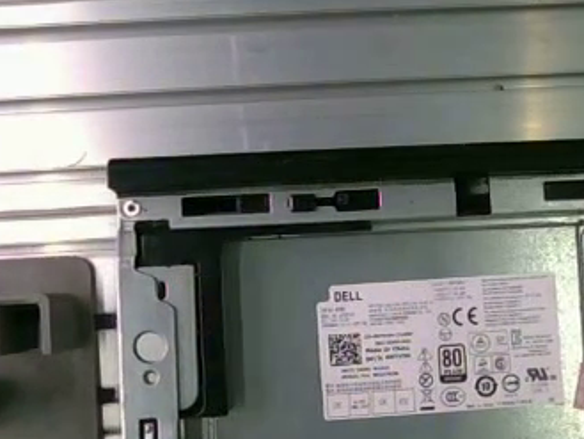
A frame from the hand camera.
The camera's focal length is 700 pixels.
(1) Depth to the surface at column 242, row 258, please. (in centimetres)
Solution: 22.2 cm
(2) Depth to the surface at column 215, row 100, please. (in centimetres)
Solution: 39.0 cm
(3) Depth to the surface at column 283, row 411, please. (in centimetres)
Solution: 21.7 cm
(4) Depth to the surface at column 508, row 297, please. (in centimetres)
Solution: 22.2 cm
